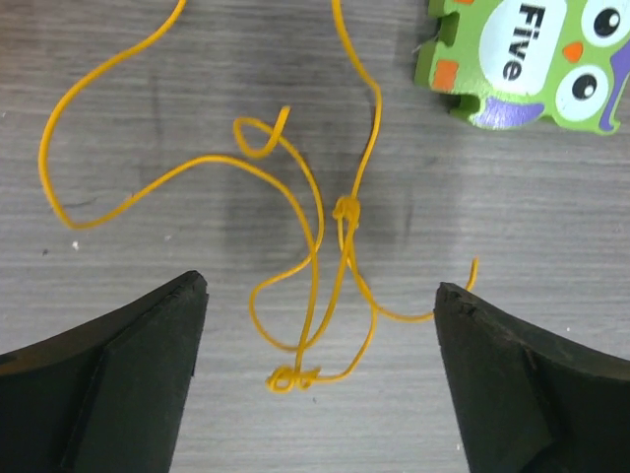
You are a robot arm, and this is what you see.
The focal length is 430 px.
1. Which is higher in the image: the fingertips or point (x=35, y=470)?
The fingertips are higher in the image.
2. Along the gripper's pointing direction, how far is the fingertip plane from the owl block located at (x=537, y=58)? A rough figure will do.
Still 46 mm.
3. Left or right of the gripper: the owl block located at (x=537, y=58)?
For the owl block located at (x=537, y=58), it's right.
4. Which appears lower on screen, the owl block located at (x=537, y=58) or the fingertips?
The fingertips are lower in the photo.
